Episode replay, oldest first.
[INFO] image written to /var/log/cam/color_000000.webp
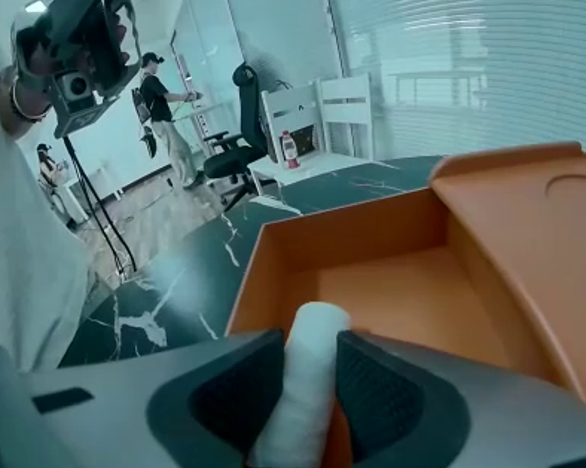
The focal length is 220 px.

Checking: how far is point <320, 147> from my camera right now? Point <320, 147> sits about 1.315 m away.
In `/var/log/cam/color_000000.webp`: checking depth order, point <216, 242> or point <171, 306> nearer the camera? Point <171, 306>, it seems.
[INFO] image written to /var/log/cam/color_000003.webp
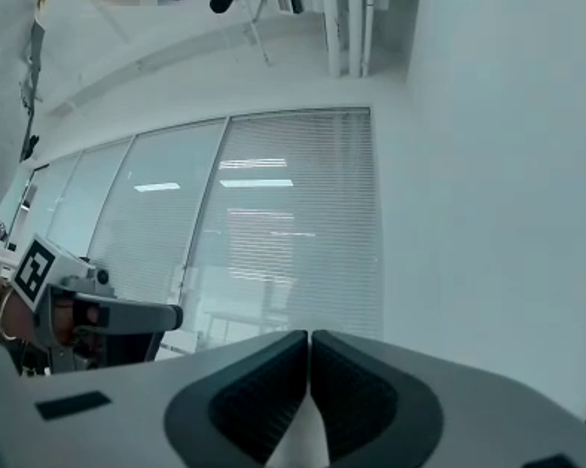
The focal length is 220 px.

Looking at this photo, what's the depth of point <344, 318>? The depth is 1.020 m.
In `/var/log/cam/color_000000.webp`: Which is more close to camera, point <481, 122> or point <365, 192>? Point <365, 192> is nearer.
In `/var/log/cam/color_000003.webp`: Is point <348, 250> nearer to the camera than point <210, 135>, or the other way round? Point <348, 250> sits closer.
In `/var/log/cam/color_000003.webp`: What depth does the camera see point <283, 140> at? Looks like 1.413 m.
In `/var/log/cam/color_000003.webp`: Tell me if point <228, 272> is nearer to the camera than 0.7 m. No
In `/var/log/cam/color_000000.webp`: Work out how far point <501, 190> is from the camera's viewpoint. Roughly 0.088 m from the viewpoint.
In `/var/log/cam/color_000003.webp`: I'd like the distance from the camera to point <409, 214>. The camera is 1.104 m from point <409, 214>.
